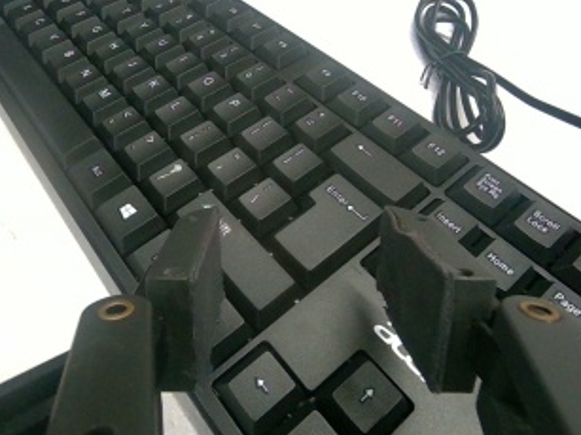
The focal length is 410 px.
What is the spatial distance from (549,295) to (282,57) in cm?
13.5

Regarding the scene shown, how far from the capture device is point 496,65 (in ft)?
0.719

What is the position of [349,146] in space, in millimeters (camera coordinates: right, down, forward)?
(21, -26, 151)

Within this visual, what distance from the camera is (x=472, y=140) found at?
0.176m

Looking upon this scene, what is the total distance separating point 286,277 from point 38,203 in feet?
0.363

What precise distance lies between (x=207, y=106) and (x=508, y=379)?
0.141 metres

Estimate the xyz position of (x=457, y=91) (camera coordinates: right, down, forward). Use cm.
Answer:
(7.7, -5.9, 19.6)

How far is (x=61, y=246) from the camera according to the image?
15.0 cm

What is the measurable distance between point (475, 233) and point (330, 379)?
0.214 feet

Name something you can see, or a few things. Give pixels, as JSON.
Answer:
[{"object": "coiled cable", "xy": [455, 70]}]

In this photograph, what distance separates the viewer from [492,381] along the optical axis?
0.067 meters

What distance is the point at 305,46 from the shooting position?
7.46 inches

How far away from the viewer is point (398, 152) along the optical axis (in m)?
0.154

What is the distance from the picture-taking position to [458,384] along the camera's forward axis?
0.243ft

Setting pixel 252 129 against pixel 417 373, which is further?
pixel 252 129

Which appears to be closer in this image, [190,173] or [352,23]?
[190,173]

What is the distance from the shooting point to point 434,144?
152 mm

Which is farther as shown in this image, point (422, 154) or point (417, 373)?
point (422, 154)
